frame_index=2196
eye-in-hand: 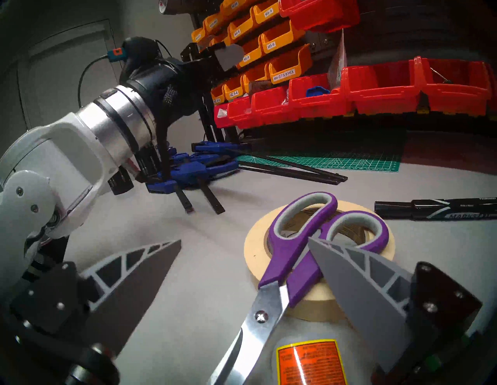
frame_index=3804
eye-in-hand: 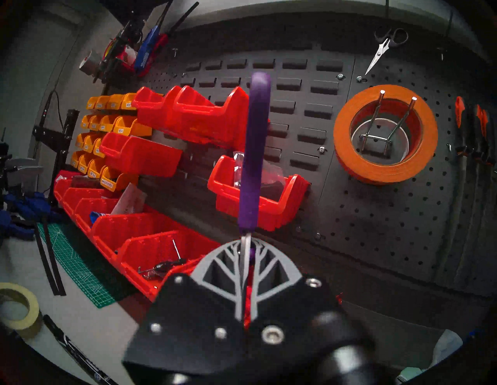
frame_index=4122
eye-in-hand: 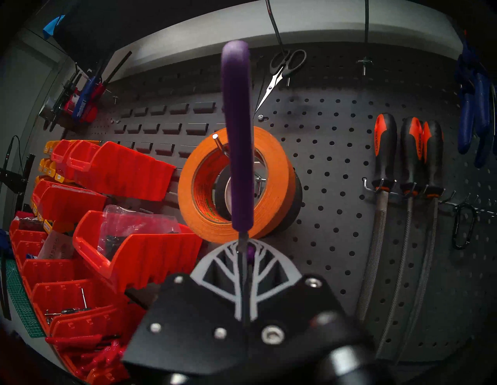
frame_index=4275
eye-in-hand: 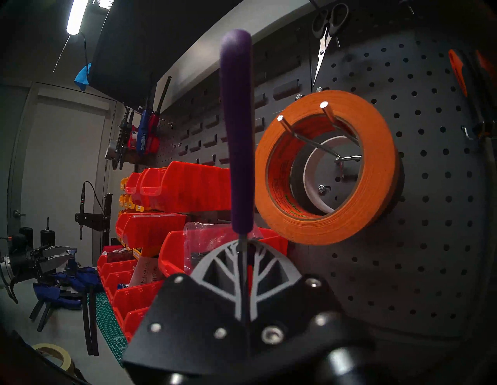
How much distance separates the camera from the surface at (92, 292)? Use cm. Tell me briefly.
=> 52.6 centimeters from the camera.
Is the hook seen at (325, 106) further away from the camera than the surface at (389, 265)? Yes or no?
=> No
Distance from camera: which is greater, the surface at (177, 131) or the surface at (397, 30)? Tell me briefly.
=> the surface at (177, 131)
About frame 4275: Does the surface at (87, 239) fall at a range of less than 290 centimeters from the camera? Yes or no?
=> Yes
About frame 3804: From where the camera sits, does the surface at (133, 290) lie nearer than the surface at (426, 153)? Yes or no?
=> No
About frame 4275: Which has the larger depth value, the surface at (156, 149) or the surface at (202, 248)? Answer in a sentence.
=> The farther one is the surface at (156, 149).
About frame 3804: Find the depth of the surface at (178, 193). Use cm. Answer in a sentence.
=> Its depth is about 47.5 centimeters.
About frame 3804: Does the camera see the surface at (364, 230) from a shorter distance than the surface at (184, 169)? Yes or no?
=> Yes
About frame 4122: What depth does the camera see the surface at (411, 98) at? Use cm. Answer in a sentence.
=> I'd estimate 24.1 centimeters.
